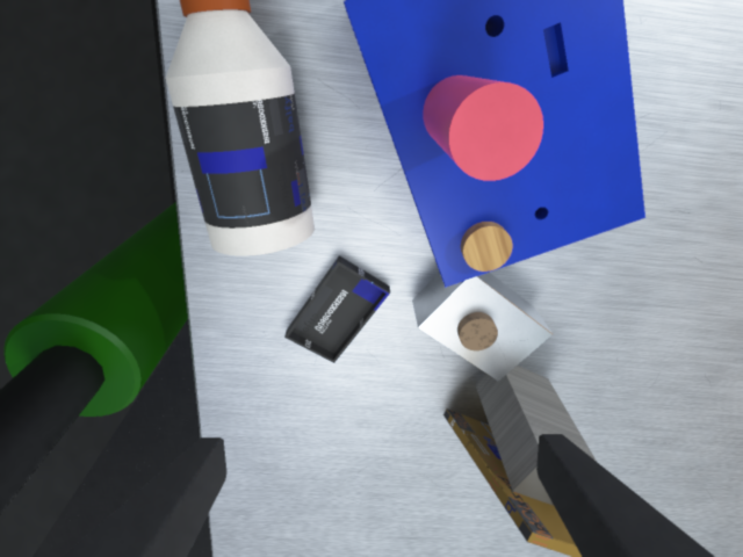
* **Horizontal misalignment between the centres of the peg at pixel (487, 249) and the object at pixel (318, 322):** 10.8 centimetres
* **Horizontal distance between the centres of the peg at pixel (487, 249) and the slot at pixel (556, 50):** 9.3 centimetres
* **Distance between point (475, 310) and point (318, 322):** 11.0 centimetres
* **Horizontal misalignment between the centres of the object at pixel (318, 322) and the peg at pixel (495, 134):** 14.8 centimetres
